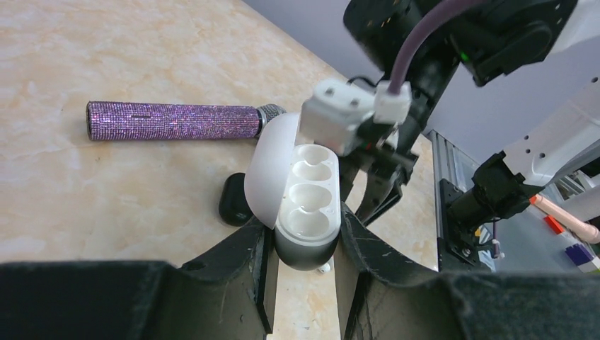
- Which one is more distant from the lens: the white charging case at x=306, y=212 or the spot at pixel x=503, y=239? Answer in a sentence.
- Given the white charging case at x=306, y=212 and the spot at pixel x=503, y=239, the farther one from the lens is the spot at pixel x=503, y=239.
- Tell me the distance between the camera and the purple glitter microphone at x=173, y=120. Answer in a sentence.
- The scene depth at the purple glitter microphone at x=173, y=120 is 33 cm.
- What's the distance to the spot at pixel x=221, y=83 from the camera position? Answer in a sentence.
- By my estimate, the spot at pixel x=221, y=83 is 47 cm from the camera.
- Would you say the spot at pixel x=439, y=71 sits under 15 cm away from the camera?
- No
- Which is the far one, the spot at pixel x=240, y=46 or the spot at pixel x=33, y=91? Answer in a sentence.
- Comparing the spot at pixel x=240, y=46 with the spot at pixel x=33, y=91, the object at greater depth is the spot at pixel x=240, y=46.
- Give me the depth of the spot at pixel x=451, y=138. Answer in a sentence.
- Relative to the camera, the spot at pixel x=451, y=138 sits at a depth of 82 cm.
